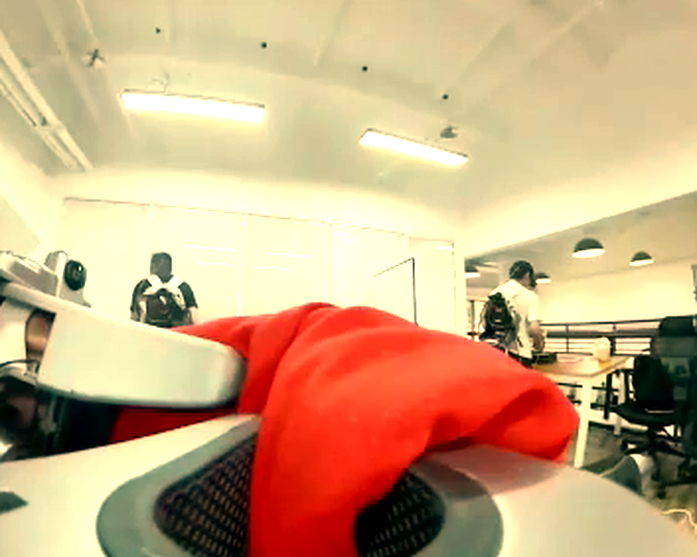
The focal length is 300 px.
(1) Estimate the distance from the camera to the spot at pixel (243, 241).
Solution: approx. 3.55 m
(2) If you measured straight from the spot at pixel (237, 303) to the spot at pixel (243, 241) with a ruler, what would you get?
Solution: approx. 0.78 m
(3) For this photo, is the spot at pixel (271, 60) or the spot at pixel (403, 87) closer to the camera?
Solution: the spot at pixel (271, 60)
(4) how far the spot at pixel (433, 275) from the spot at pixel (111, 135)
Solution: approx. 5.09 m
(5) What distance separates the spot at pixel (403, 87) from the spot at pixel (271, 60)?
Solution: approx. 1.62 m
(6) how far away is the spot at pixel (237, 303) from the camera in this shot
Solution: approx. 3.45 m
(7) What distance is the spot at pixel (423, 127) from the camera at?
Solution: approx. 3.74 m
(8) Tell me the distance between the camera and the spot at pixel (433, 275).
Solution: approx. 4.71 m
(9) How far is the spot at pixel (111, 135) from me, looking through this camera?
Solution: approx. 2.89 m
